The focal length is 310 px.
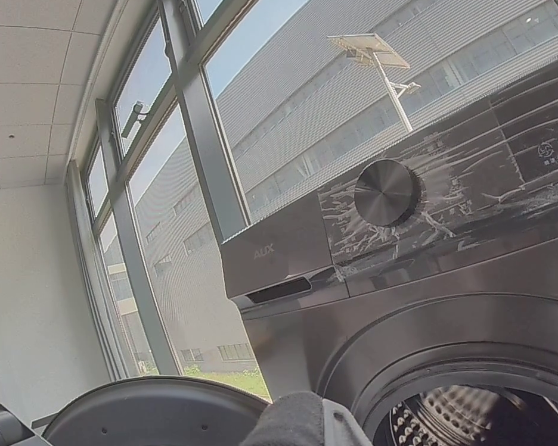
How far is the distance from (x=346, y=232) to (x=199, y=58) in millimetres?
1697

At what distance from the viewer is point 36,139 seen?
2808 mm

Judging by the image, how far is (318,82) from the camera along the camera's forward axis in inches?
45.68

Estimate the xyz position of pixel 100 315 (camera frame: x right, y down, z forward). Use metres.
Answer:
(-1.925, 0.960, 2.999)

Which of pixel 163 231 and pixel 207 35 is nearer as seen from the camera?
pixel 207 35

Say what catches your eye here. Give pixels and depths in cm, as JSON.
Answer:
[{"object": "cloth", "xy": [276, 427], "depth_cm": 7.2}]

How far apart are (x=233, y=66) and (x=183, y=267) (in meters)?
1.251

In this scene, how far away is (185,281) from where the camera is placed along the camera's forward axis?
197.4 cm

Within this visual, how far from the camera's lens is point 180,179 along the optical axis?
1.945 metres

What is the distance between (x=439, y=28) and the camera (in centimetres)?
79.8

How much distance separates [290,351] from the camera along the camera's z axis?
38.1 centimetres

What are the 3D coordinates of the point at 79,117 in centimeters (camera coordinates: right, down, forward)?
(-207.5, -110.9, 285.5)

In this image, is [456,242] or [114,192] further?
[114,192]

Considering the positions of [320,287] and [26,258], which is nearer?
[320,287]

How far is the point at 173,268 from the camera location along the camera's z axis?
2091 millimetres

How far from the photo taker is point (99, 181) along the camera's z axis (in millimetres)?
3208

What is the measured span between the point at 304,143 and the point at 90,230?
126.49 inches

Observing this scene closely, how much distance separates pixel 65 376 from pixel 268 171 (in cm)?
319.8
